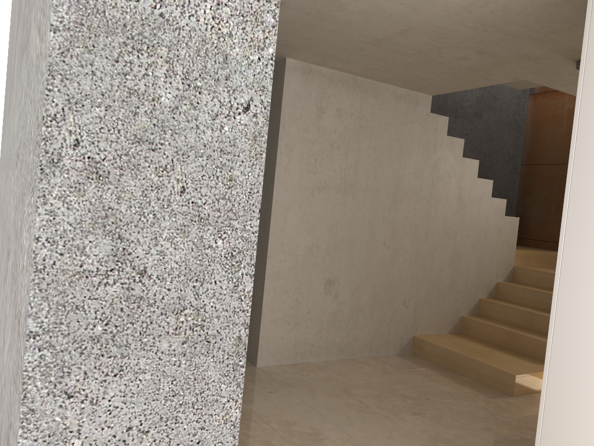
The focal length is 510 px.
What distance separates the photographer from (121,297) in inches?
17.8

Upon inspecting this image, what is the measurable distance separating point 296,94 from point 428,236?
76.7 inches

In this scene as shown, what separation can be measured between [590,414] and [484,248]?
3.62 meters

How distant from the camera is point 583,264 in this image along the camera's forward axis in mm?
2044

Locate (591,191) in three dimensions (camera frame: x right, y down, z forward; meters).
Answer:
(1.17, -0.13, 2.03)

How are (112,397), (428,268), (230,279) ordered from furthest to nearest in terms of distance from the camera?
(428,268) → (230,279) → (112,397)

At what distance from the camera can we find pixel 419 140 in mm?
4869

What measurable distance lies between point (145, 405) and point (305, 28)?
323 cm

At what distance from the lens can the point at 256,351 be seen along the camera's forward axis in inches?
165

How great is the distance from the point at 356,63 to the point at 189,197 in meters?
3.83

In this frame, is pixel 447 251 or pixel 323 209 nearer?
pixel 323 209

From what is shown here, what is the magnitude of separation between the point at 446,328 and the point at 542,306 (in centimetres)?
96

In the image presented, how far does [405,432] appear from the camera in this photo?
3.21m

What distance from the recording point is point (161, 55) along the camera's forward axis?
0.45m

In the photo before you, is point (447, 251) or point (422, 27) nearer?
point (422, 27)

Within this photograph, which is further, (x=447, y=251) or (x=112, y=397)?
(x=447, y=251)

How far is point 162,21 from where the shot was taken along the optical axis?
0.45 m

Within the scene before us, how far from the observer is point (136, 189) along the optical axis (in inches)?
17.8

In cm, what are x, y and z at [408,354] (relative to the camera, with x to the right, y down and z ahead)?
(108, 128, 500)

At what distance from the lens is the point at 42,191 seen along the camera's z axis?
1.36 ft

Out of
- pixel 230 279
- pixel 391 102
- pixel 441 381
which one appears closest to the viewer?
pixel 230 279

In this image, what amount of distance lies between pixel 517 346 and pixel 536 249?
195cm

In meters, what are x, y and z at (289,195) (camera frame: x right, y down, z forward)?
(-0.06, -0.22, 4.20)
